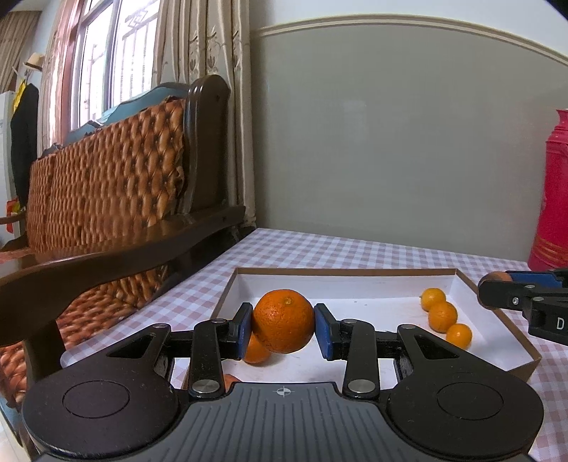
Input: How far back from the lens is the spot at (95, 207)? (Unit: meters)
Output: About 0.661 m from the camera.
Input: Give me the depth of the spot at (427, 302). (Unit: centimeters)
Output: Roughly 30.3 cm from the viewpoint.
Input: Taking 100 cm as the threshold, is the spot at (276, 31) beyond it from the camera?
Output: no
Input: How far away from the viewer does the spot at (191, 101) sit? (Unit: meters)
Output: Maybe 0.498 m.
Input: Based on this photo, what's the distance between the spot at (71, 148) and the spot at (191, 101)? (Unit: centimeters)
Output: Estimated: 70.6 cm.
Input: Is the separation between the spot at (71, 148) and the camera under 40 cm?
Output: no
